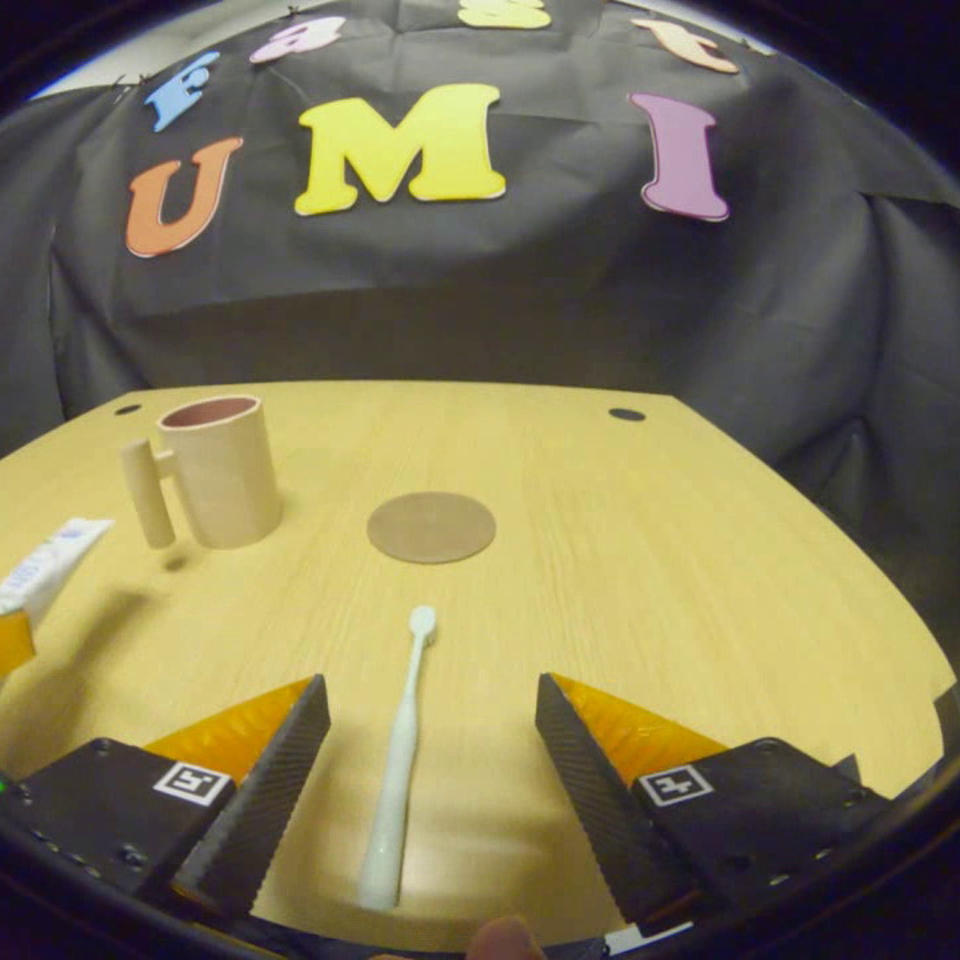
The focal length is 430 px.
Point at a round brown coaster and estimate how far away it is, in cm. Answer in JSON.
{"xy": [431, 527], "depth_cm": 29.4}
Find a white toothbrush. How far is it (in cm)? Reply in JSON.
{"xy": [400, 747], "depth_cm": 13.7}
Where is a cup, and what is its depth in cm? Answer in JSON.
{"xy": [220, 470], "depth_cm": 24.6}
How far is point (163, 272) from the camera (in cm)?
66.1
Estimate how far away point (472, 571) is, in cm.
25.1
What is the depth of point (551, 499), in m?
0.332
